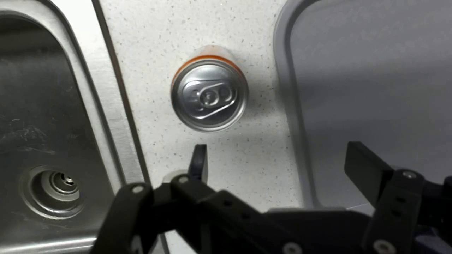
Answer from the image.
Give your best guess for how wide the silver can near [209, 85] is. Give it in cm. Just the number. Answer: 5.4
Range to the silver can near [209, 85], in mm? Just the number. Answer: 177
